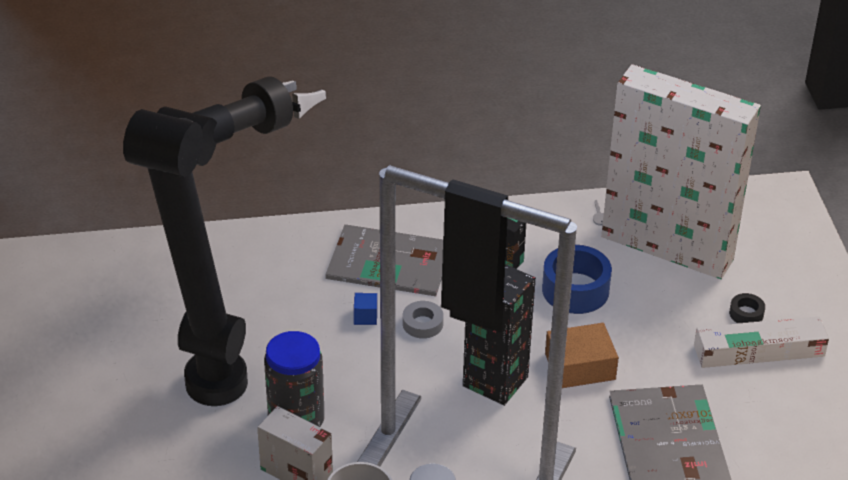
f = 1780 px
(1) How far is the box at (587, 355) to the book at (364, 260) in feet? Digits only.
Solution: 1.3
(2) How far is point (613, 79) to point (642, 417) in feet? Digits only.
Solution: 5.8
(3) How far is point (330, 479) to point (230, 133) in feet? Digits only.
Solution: 1.7
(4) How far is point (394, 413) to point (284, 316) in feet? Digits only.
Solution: 1.0
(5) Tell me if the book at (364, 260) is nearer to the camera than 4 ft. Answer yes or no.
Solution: No.
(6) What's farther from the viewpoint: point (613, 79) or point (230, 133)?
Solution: point (613, 79)
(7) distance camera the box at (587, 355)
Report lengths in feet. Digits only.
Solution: 8.3
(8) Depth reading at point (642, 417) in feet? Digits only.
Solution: 8.2
